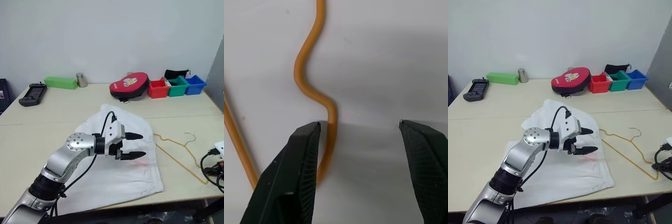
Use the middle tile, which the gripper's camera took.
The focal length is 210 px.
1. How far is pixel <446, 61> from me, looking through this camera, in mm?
109 mm
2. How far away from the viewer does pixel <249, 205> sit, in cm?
6.1 cm
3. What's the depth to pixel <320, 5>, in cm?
10.6 cm
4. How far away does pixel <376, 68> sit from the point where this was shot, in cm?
10.9 cm
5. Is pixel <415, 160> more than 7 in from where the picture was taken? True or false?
false
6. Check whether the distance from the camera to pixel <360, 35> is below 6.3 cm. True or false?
false
